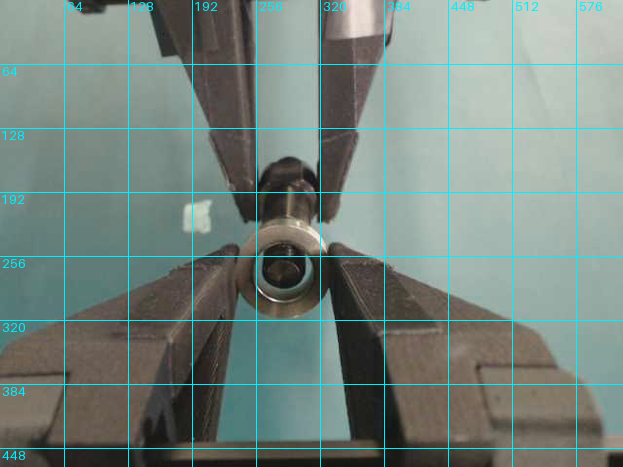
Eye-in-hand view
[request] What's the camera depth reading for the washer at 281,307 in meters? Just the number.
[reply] 0.156
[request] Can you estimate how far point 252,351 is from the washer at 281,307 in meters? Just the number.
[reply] 0.069
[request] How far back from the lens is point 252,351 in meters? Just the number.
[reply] 0.220
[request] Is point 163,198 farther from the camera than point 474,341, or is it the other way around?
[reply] point 163,198
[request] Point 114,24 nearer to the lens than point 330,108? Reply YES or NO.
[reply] NO.
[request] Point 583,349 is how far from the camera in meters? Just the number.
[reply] 0.220
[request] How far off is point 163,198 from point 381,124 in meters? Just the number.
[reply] 0.097
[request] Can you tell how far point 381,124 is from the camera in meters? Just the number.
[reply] 0.261
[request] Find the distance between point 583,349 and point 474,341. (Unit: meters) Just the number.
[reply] 0.164
